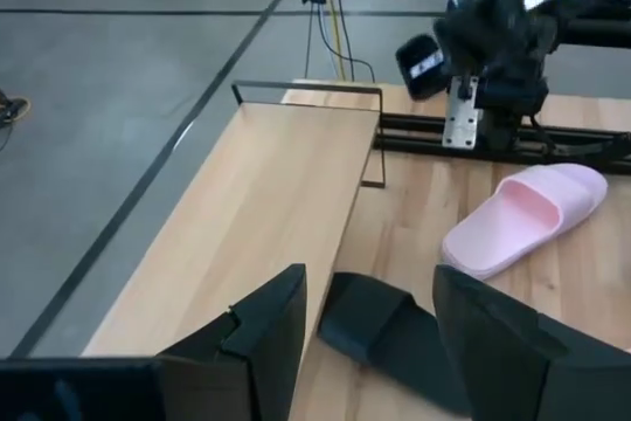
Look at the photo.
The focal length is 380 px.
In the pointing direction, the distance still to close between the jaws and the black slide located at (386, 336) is 24.6 cm.
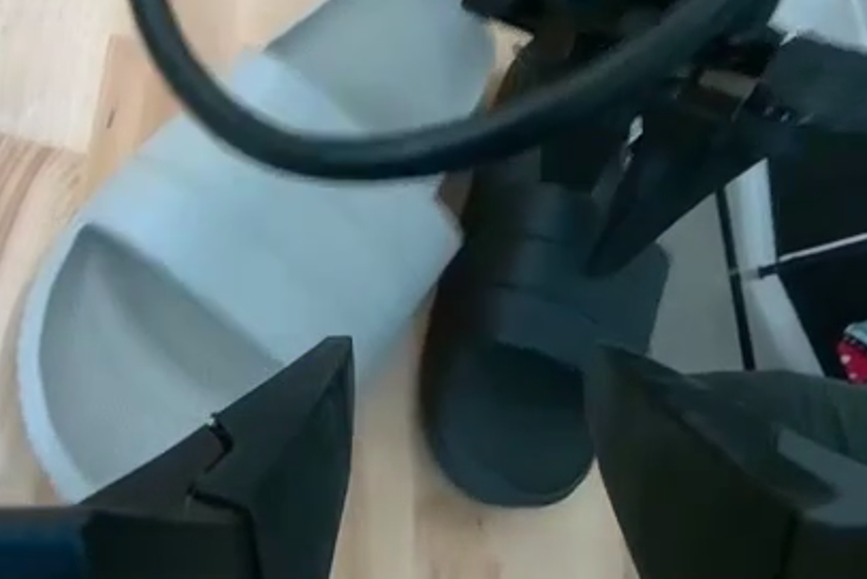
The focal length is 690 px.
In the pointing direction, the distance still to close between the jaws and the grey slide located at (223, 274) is 8.2 cm.
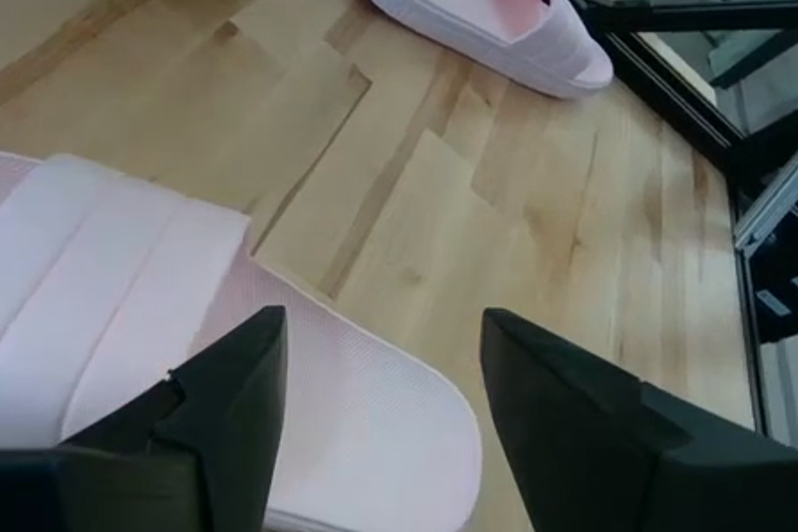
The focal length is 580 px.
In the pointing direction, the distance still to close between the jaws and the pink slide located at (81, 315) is 4.5 cm.
